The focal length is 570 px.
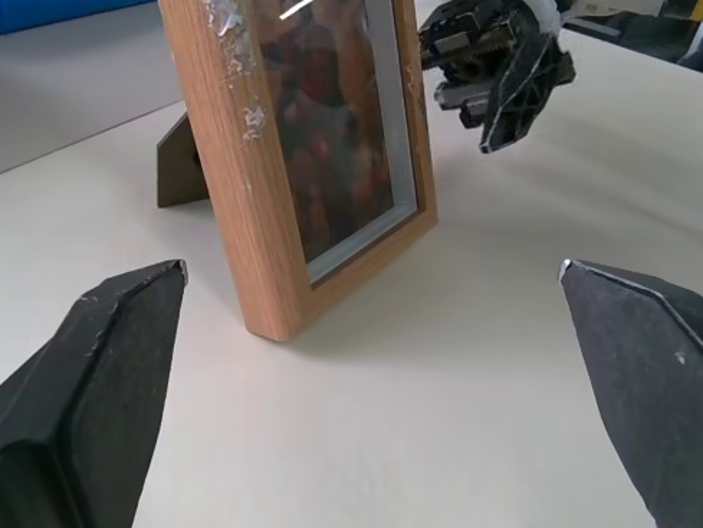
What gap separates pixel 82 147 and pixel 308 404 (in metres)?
0.209

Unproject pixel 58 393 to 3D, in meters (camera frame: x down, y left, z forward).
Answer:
(0.014, 0.033, 0.062)

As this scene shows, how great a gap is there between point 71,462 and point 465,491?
0.541 feet

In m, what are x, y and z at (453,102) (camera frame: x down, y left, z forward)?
(-0.095, -0.060, 0.334)

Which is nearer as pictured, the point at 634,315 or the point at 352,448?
the point at 634,315

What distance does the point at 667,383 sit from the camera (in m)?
0.075

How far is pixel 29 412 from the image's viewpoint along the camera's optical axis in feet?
0.198

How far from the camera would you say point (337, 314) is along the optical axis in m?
0.254

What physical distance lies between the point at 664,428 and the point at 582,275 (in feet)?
0.099

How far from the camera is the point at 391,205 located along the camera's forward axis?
10.97 inches

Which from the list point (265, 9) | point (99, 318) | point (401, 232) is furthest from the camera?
point (401, 232)

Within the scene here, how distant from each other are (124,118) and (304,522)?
273mm

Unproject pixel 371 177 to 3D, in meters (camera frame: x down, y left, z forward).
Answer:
(-0.040, -0.009, 0.263)

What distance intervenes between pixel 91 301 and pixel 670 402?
0.077 meters

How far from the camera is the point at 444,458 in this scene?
20.7cm

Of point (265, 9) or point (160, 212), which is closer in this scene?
point (265, 9)

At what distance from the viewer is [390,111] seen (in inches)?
10.24

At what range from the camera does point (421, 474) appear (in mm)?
201

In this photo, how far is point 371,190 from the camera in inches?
10.42

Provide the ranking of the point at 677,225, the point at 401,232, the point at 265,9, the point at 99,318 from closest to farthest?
1. the point at 99,318
2. the point at 265,9
3. the point at 401,232
4. the point at 677,225

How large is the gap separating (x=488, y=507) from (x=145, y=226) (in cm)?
19.4

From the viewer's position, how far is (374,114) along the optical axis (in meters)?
0.255

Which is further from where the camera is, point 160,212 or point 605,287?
point 160,212
